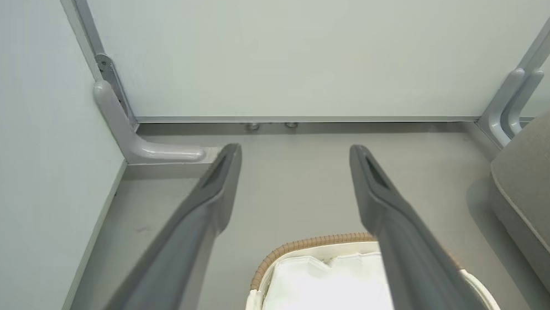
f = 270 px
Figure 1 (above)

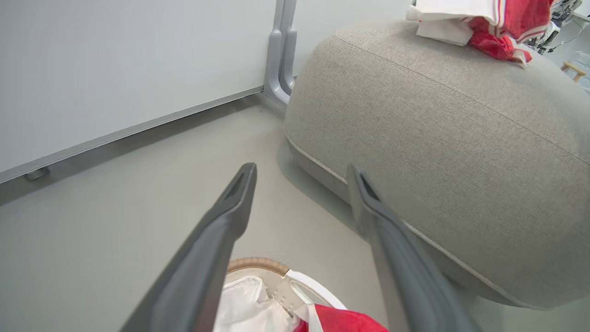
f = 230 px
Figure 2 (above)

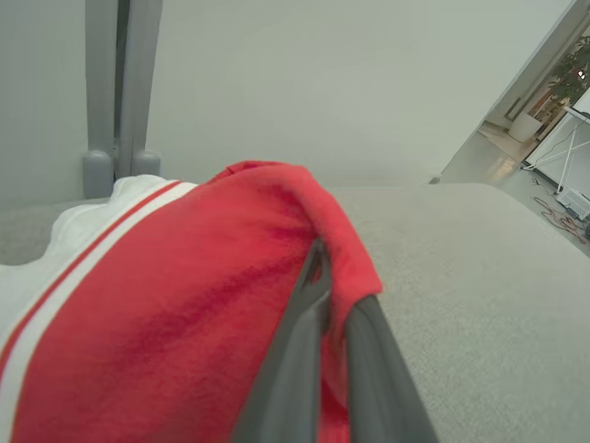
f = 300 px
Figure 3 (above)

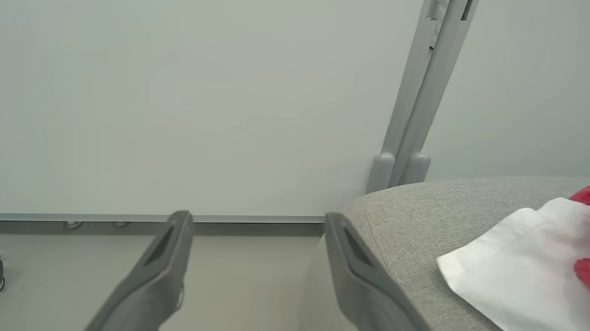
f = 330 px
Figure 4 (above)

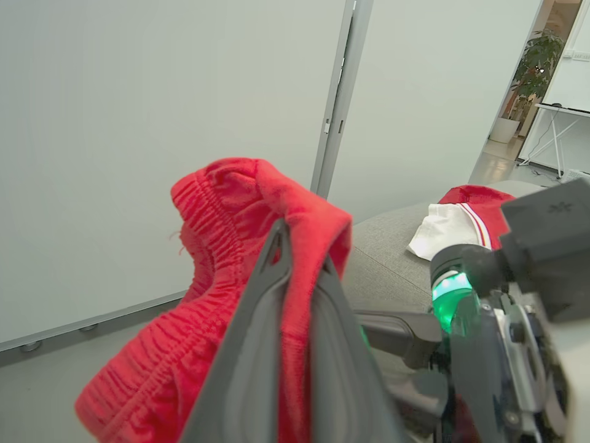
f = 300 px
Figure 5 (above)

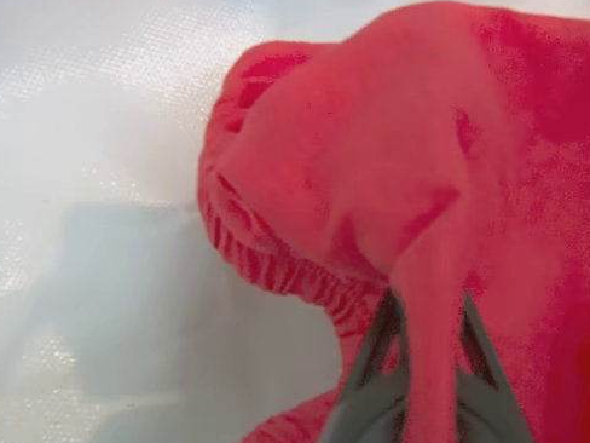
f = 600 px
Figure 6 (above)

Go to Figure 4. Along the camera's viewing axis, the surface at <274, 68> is 54.2 cm out.
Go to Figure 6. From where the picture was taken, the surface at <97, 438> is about 16.3 cm away.
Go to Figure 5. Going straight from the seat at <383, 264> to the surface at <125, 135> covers 48.7 cm.
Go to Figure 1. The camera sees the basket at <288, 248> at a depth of 37.6 cm.
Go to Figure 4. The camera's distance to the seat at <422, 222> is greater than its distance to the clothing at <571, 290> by 11.1 cm.
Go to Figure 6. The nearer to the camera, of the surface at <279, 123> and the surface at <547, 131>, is the surface at <279, 123>.
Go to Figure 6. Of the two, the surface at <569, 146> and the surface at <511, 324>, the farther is the surface at <569, 146>.
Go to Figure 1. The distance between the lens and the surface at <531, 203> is 44.8 cm.
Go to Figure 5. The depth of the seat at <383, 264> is 51.4 cm.
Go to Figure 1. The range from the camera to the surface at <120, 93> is 58.1 cm.
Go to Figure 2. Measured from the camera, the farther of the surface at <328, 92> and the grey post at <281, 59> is the grey post at <281, 59>.
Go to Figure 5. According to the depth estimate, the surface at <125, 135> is 48.8 cm from the camera.
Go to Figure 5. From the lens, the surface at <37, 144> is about 41.9 cm away.
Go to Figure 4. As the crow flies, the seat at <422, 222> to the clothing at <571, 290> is 12.2 cm.
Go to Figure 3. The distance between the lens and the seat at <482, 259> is 40.2 cm.
